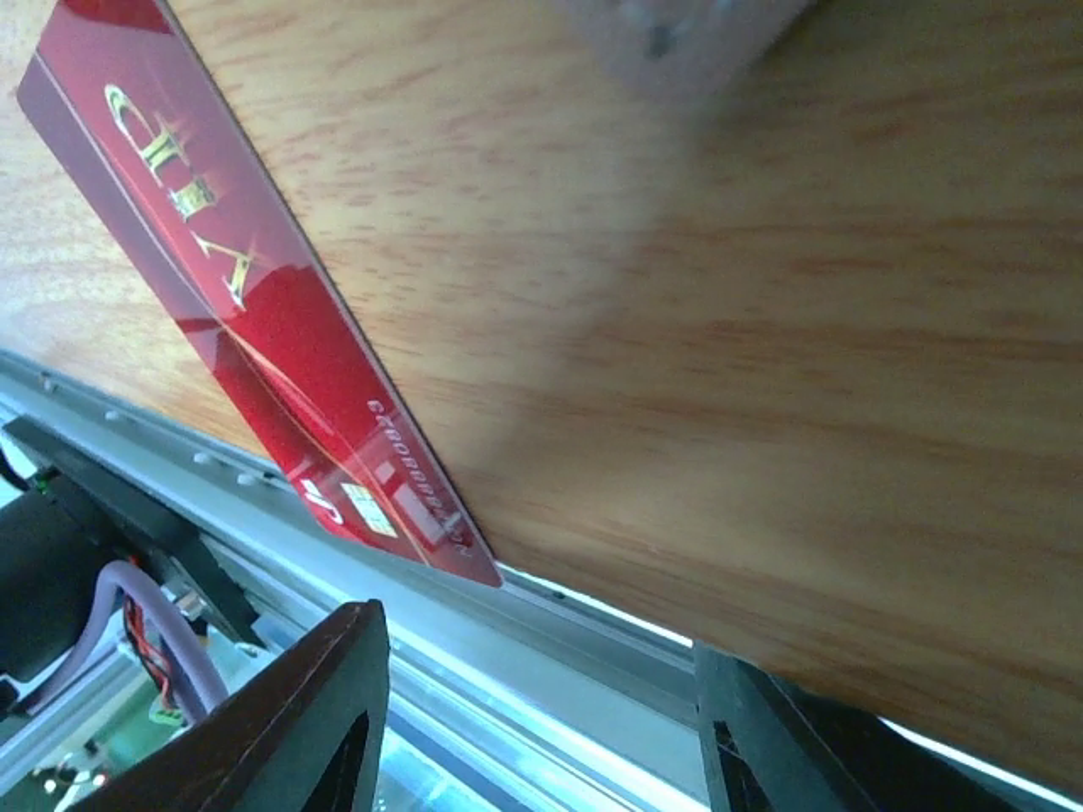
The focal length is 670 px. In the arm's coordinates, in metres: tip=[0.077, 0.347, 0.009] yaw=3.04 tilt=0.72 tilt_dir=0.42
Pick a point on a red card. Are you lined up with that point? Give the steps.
Red card: pixel (119, 93)
Going straight down, the gripper lands at: (543, 633)
Offset right in the picture ≈ -0.063 m
Offset up in the picture ≈ 0.062 m
Picture right, in the arm's axes = (cos(yaw), sin(yaw)) = (cos(3.04), sin(3.04)) = (-0.995, 0.101)
Picture up, in the arm's axes = (-sin(yaw), cos(yaw)) = (-0.101, -0.995)
Move = offset right · picture right + offset up · picture up = -0.063 · (-0.995, 0.101) + 0.062 · (-0.101, -0.995) = (0.056, -0.068) m
New position = tip + move = (0.077, 0.347) + (0.056, -0.068) = (0.133, 0.279) m
Distance to move = √(0.056² + (-0.068)²) = 0.088 m
Lined up (within 0.02 m)? 0.088 ≥ 0.02, so no
